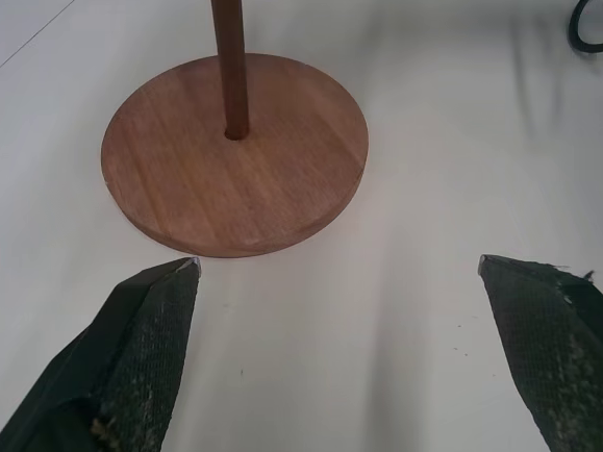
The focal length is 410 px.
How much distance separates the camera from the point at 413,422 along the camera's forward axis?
157 millimetres

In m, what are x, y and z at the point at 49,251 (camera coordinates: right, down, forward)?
(-0.122, 0.012, 0.198)

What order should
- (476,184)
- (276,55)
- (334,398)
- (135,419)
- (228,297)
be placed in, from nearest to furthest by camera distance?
1. (135,419)
2. (334,398)
3. (228,297)
4. (476,184)
5. (276,55)

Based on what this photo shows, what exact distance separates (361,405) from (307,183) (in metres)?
0.105

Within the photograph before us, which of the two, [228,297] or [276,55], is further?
[276,55]

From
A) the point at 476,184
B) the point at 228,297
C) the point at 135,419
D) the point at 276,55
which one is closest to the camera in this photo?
the point at 135,419

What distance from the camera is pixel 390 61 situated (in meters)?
0.272

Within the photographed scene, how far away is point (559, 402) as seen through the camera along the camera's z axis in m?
0.070

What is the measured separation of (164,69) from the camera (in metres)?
0.271

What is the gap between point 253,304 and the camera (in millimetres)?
183

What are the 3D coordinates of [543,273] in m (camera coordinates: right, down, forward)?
(0.046, 0.009, 0.077)

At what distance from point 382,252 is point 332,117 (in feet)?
0.274

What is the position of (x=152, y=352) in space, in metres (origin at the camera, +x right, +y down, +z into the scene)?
(-0.027, 0.023, 0.074)

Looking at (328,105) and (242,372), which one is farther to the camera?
(328,105)

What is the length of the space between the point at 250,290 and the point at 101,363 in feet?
0.418

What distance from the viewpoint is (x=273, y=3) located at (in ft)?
1.019

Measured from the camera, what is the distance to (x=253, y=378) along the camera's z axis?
16.5cm

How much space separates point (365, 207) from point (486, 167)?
7.4 cm

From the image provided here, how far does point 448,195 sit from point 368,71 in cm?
10.6

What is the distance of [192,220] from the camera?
19.4cm

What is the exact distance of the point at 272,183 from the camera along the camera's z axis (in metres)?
0.205

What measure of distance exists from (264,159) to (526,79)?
0.181 metres
